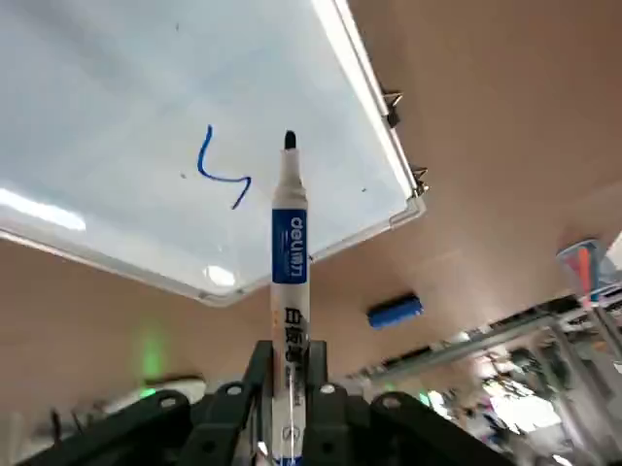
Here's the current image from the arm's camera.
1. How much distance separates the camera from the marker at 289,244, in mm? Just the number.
136
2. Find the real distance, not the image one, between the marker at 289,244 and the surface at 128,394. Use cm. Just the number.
83.4
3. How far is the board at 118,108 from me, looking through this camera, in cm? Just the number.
22.3
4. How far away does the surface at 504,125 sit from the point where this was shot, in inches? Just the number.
14.0
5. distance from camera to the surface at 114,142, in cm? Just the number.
24.3
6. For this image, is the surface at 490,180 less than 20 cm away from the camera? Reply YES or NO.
NO
